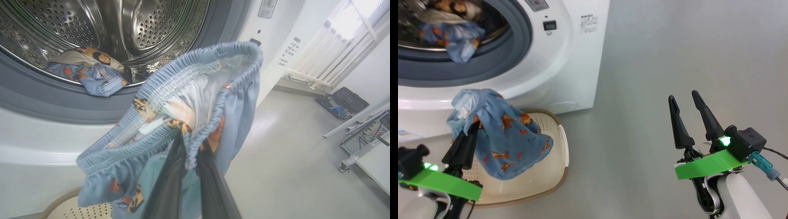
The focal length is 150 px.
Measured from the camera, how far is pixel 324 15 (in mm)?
212

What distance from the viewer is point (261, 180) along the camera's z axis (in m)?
0.646

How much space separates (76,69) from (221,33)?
0.307 m

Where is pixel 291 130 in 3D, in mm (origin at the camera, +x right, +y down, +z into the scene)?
(706, 175, 1056)

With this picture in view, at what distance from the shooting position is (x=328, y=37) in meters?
1.393

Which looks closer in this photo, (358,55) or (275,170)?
(275,170)

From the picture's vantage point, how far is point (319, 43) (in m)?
1.424

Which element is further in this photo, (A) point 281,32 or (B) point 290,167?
(B) point 290,167

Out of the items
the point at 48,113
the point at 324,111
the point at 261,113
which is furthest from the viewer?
the point at 324,111

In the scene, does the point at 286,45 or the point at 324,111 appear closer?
the point at 286,45

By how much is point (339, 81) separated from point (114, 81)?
2.638m

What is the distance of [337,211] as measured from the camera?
662mm

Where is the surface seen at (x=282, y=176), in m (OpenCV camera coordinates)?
(0.427, 0.337, 0.705)

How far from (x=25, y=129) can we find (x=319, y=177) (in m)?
1.151

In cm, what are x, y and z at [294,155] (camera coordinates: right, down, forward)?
(59.4, 29.1, 85.9)

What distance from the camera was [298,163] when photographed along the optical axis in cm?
81.5

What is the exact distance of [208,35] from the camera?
231mm

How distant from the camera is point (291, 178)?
720mm

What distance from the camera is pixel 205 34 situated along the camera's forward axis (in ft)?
0.780

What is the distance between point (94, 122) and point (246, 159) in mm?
663

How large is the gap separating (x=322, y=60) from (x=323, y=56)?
0.052 meters

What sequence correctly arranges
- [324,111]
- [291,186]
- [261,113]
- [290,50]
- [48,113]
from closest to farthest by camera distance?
[48,113], [290,50], [291,186], [261,113], [324,111]

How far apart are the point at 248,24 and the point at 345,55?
7.597 ft
